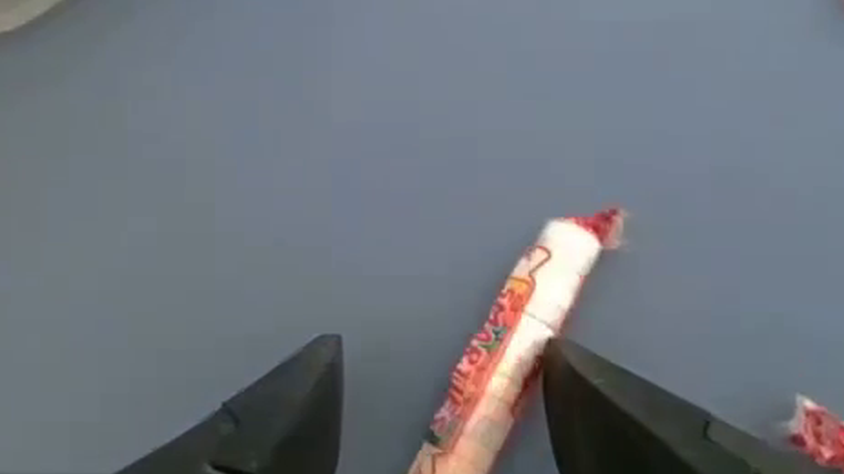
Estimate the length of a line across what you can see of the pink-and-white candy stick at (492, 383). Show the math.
Real size ~ 1.3 cm
Edges: (458, 365), (522, 399)
Size in the image = sqrt((522 - 458)**2 + (399 - 365)**2) = 72 px
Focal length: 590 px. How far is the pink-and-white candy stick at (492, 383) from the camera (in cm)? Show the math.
Distance from the camera = focal length * real size / size in the image = 590 * 1.3 / 72 = 10.7 cm
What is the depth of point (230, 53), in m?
0.138
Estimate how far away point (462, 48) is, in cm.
13.8
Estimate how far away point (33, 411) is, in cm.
11.6
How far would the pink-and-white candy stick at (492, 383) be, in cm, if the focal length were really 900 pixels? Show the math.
Distance from the camera = focal length * real size / size in the image = 900 * 1.3 / 72 = 16.2 cm
